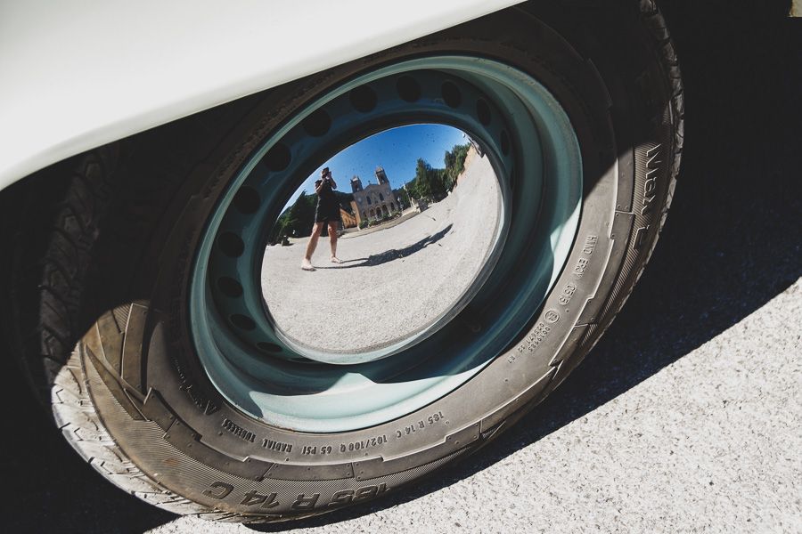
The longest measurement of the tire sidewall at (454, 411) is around 56.4cm.
